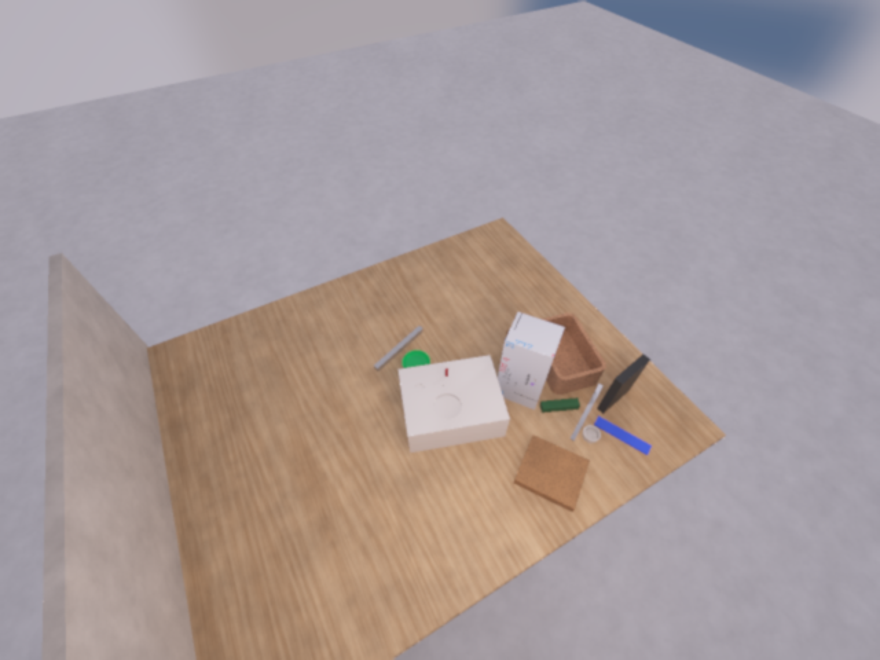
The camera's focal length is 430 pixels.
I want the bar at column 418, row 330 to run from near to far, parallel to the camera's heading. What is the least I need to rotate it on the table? 41 degrees
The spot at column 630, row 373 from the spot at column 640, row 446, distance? 150 mm
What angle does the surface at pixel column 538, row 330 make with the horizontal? 0 degrees
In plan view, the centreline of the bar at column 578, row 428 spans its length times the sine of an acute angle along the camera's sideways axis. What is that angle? 35 degrees
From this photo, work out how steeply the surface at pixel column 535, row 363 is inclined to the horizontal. 90 degrees
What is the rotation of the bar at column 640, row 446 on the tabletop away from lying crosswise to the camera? 35 degrees
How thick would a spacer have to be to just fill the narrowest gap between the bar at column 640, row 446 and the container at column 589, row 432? 11 mm
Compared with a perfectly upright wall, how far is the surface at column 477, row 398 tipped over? 90 degrees
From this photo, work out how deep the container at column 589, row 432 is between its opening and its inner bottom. 11 mm
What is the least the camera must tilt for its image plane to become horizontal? 38 degrees
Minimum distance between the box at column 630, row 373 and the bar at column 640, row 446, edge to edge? 11 mm
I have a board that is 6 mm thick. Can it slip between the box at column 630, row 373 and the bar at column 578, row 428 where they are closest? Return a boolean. True
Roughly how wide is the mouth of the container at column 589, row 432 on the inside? 26 mm
